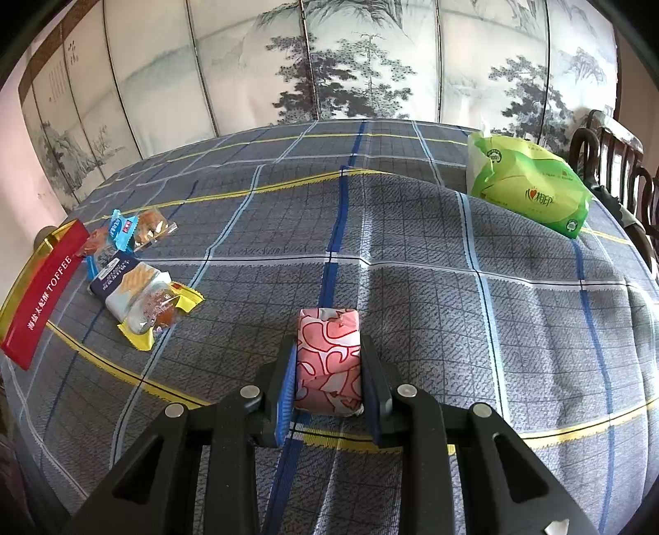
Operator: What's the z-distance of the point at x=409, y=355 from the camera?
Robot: 12.1 centimeters
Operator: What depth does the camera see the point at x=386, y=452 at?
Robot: 8.9 centimeters
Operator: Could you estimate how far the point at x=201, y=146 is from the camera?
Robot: 49.7 centimeters
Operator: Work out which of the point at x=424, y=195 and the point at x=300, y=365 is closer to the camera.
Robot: the point at x=300, y=365
